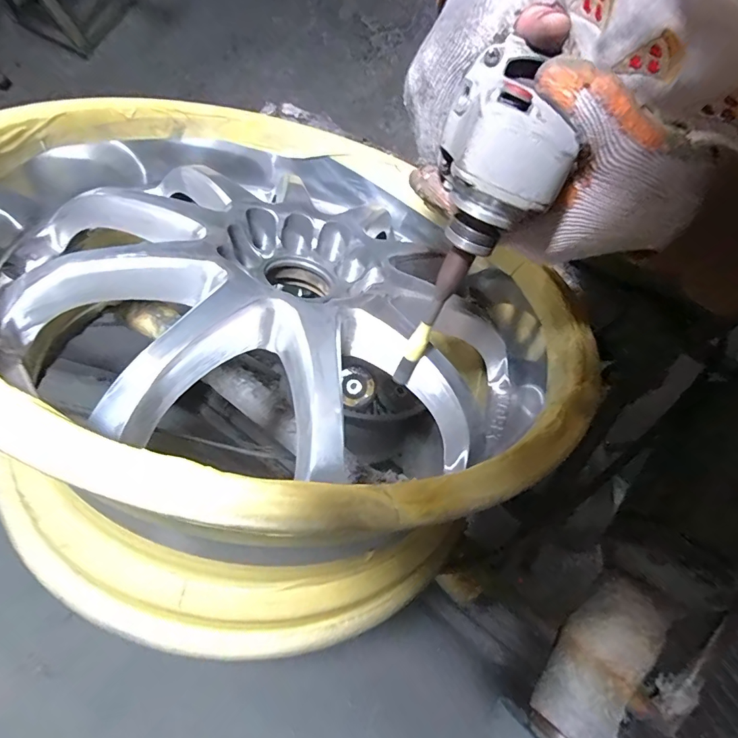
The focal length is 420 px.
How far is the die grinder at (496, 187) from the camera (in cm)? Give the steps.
Endpoints: (547, 58), (403, 385)
Physical size ≈ 21.2 cm
Apparent size = √((547 - 403)² + (385 - 58)²) = 357 px
Distance from the camera = focal length × physical size / apparent size = 420 × 21.2 / 357 = 24.9 cm
